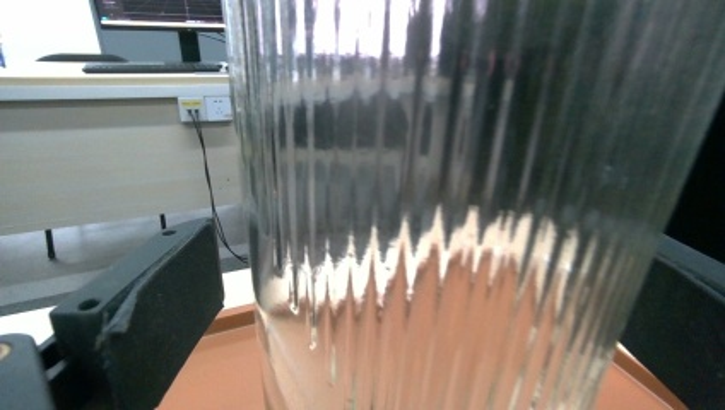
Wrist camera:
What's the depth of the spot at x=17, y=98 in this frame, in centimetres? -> 105.0 cm from the camera.
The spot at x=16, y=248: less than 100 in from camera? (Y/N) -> Y
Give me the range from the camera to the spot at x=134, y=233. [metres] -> I'd estimate 1.684 m.
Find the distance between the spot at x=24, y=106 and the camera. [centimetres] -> Maybe 106.4 cm.
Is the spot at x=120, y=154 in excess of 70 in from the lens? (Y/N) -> N
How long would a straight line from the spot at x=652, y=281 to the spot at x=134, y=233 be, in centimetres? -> approx 195.5 cm
